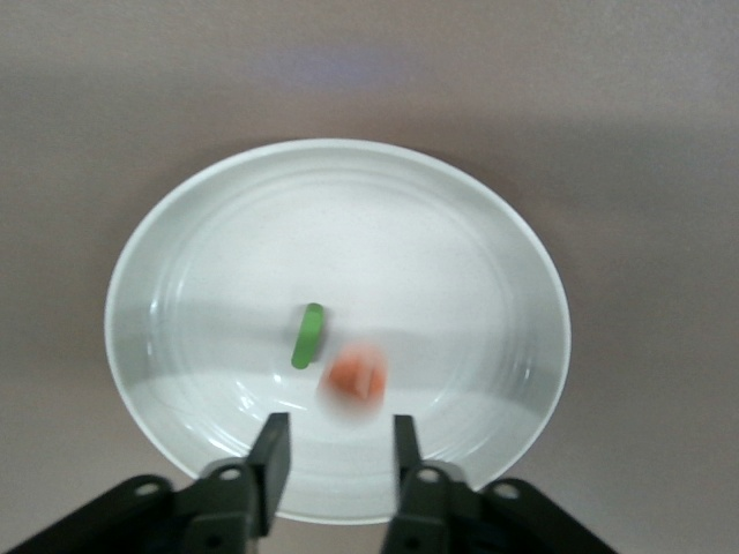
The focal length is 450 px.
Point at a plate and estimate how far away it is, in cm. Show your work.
Position in the image: (462, 231)
Opposite edges: (130, 237), (547, 421)
Apparent size = sqrt((547 - 130)**2 + (421 - 237)**2) = 456 px
True size ~ 19.2 cm
Distance = focal length * true size / apparent size = 450 * 19.2 / 456 = 18.9 cm
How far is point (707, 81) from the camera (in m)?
0.166
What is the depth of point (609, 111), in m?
0.171
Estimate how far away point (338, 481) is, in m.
0.242
